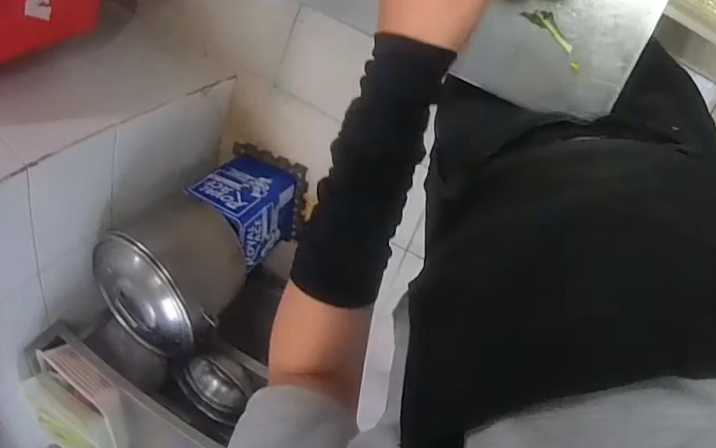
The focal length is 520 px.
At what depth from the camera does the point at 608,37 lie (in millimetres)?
455

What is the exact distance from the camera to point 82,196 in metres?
1.337

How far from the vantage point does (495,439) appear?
0.205m

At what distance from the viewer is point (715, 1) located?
0.782m

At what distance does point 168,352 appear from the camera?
4.744ft

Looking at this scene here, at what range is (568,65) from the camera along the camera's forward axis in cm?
48.2

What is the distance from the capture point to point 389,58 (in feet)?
1.061

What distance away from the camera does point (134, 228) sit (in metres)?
1.494
